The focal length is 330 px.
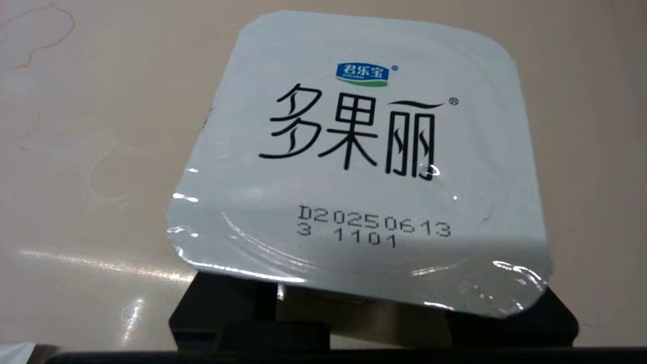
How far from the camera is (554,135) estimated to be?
13.3cm

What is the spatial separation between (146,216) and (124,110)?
0.191ft

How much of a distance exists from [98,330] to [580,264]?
0.166 metres

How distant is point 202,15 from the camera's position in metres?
0.180

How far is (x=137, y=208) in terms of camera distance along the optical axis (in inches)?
5.10

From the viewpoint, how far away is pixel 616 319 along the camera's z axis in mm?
103

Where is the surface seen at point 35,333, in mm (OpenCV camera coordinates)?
(-97, 51, 110)

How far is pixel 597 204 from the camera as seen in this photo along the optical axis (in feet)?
0.391

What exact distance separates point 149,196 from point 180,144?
26 millimetres

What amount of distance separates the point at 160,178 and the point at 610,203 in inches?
6.87

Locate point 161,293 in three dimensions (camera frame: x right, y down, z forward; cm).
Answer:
(-5.7, 3.9, 11.5)

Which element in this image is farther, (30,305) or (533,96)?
(533,96)

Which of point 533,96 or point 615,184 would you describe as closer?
point 615,184

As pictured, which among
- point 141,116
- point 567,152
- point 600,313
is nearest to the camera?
point 600,313

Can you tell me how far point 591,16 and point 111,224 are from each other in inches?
9.46

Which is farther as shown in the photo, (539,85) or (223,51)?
(223,51)

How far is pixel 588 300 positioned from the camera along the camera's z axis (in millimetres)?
106

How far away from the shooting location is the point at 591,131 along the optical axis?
13.3cm

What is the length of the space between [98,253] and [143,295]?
0.026 metres

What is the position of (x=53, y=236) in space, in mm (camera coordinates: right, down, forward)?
(-105, 21, 126)

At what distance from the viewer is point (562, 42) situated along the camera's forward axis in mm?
155

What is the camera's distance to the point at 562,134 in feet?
0.437

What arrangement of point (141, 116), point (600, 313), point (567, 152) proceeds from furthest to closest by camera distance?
point (141, 116)
point (567, 152)
point (600, 313)
